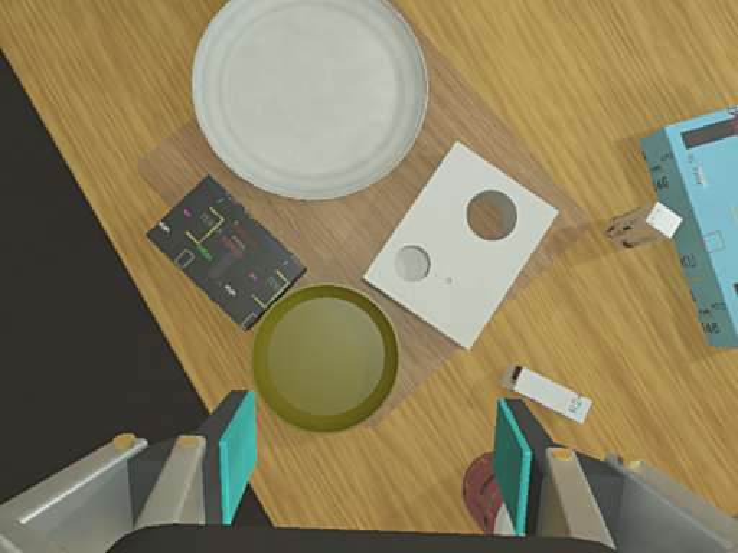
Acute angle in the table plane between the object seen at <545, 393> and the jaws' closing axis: 25 deg
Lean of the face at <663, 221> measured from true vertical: 89 deg
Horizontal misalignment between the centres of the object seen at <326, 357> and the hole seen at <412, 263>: 0.117 metres
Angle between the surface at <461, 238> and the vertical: 90 deg
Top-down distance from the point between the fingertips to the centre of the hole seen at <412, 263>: 0.103 metres
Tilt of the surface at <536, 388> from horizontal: 0 deg
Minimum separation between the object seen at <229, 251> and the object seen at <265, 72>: 0.018 metres
